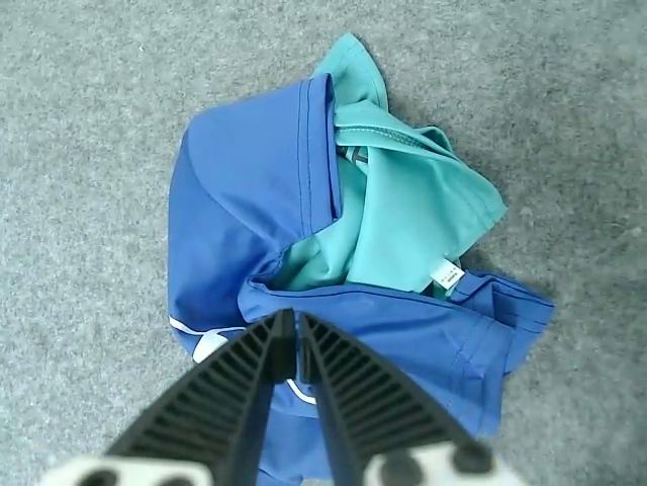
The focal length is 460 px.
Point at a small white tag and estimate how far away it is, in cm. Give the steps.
Position in the image: (448, 273)
Opposite edges: (438, 267), (456, 283)
Apparent size = sqrt((456 - 438)**2 + (283 - 267)**2) = 24 px
True size ~ 1.4 cm
Distance = focal length * true size / apparent size = 460 * 1.4 / 24 = 26.8 cm
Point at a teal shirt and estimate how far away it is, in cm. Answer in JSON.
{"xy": [417, 207], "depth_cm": 25.5}
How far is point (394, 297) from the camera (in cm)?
25.3
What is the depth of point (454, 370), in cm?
25.1
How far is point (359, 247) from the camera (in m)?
0.264
